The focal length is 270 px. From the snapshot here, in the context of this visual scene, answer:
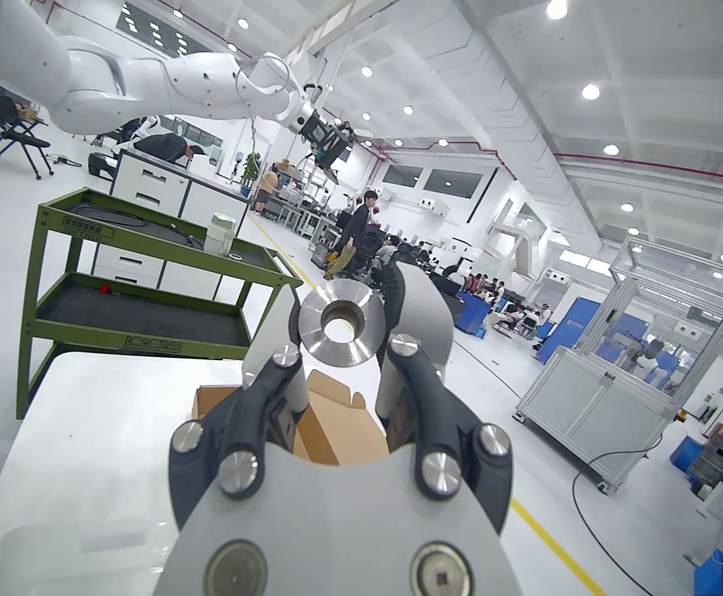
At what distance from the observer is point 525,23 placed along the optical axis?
2932 millimetres

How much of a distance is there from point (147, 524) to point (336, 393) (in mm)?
432

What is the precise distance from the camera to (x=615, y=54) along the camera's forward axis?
2676 millimetres

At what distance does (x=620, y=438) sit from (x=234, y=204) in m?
3.441

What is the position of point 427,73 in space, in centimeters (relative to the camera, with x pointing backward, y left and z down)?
(-421.0, -118.5, -345.0)

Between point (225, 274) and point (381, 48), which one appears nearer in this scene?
point (225, 274)

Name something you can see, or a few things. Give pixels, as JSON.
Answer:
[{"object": "green cart", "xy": [140, 281]}]

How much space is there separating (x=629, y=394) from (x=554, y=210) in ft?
18.194

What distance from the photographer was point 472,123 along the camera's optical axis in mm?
4809

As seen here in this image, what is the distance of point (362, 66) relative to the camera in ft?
16.176

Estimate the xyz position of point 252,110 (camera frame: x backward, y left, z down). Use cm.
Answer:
(-54.7, 20.9, -36.4)

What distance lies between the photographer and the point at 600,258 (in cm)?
636.2

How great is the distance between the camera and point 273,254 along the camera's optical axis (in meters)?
1.191

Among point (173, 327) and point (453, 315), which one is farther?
point (453, 315)

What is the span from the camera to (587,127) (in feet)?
12.902

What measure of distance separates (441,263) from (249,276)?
3.713 metres

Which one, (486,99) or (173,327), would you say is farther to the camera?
(486,99)

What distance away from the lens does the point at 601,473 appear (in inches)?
79.02
